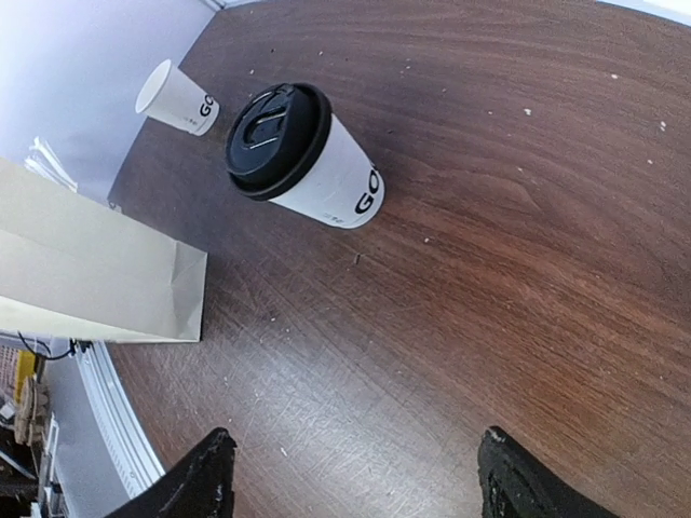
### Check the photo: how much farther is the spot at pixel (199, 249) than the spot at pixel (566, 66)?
18.8 cm.

